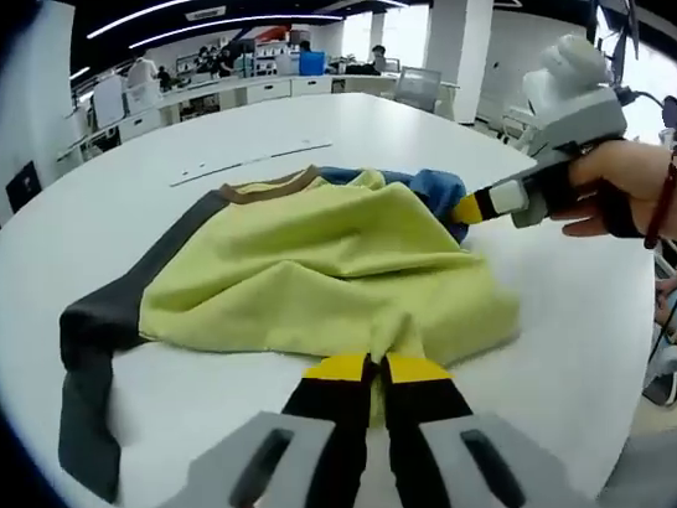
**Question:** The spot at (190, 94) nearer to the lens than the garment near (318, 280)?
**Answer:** no

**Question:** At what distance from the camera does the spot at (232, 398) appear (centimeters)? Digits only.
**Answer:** 13.2

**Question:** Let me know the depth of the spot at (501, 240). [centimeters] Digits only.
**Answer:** 24.0

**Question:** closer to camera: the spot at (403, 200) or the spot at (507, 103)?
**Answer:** spot at (403, 200)

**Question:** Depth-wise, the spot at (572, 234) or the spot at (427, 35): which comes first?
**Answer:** spot at (572, 234)

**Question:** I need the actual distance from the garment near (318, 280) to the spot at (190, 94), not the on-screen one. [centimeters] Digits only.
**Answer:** 254.8

